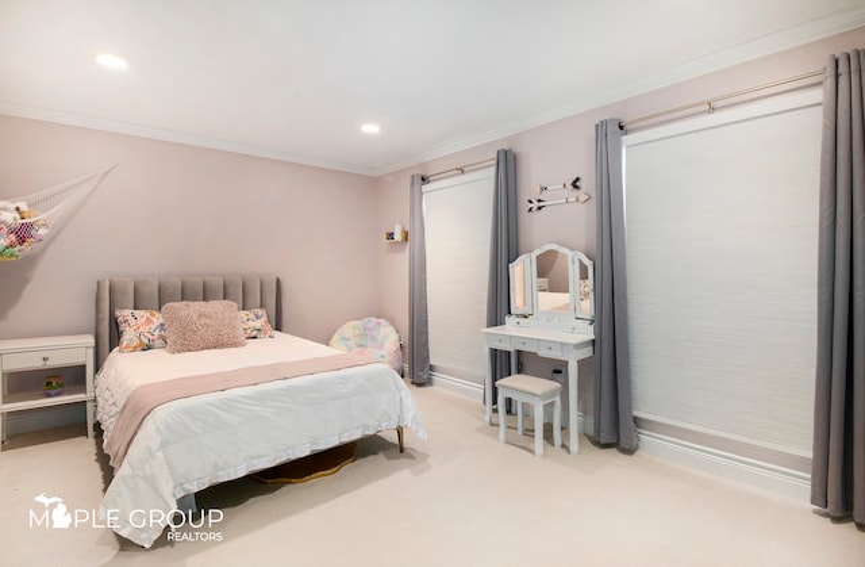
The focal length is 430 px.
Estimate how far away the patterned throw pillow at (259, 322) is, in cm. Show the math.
Edges: (241, 326), (272, 326)
Physical size: about 28.4 cm
Size in the image = 272 - 241 = 31 px
Distance from the camera = focal length * physical size / size in the image = 430 * 28.4 / 31 = 393.9 cm
